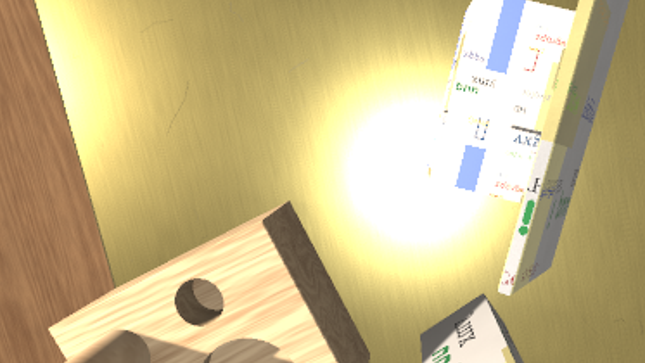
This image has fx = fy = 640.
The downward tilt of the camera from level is 81 degrees.
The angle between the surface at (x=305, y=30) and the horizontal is 0 degrees.
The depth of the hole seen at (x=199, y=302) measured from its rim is 0.022 m.
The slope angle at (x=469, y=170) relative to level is 0 degrees.
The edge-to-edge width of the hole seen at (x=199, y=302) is 0.020 m.
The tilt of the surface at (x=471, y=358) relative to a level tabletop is 90 degrees.
